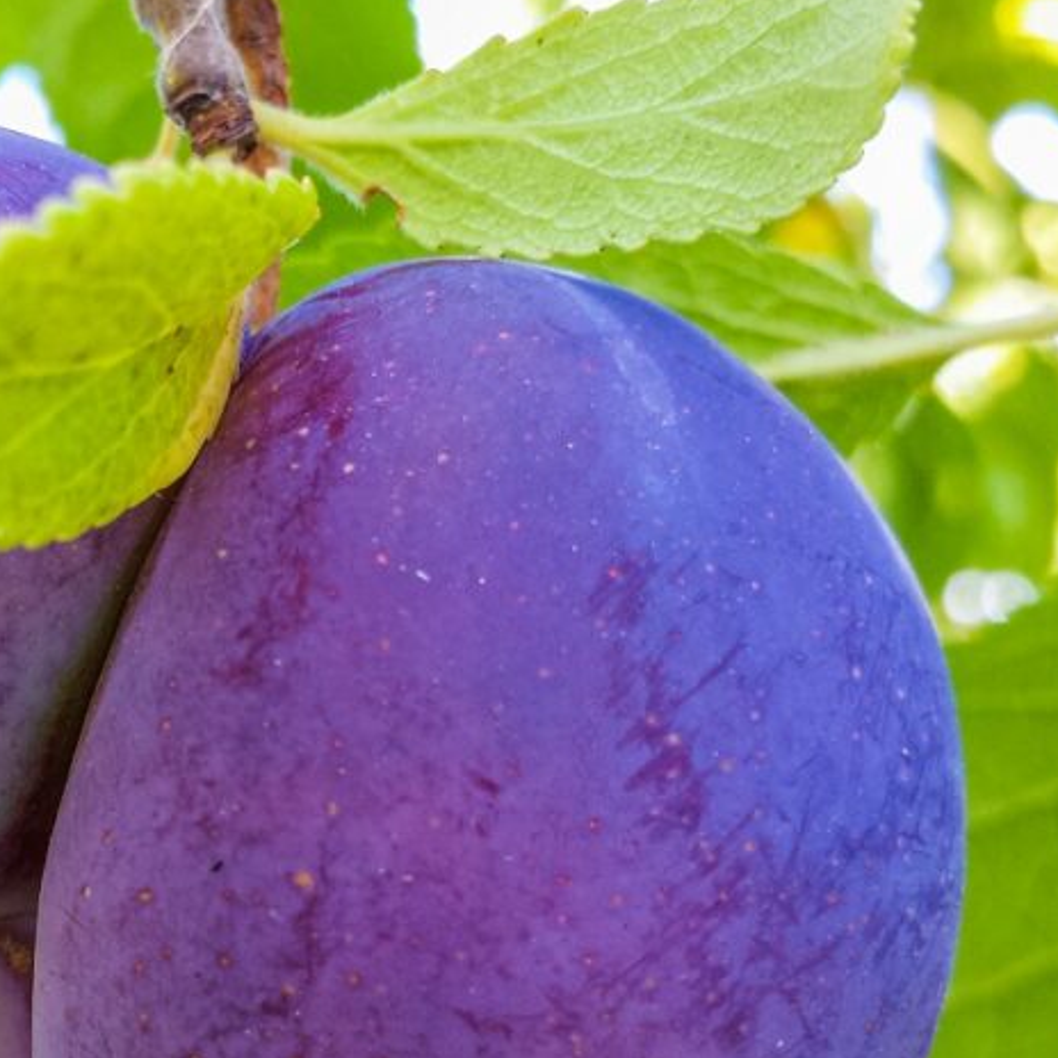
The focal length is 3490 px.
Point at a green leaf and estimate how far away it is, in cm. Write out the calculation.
Pixel: (635, 115)
Endpoints: (336, 181), (910, 42)
Apparent span = √((910 − 336)² + (181 − 42)²) = 591 px
True span ≈ 2.9 cm
Distance = focal length × true span ÷ apparent span = 3490 × 2.9 ÷ 591 = 17.1 cm
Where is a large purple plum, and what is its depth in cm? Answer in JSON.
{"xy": [493, 876], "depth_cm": 15.4}
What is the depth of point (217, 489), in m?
0.168
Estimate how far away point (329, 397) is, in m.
0.168
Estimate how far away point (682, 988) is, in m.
0.155
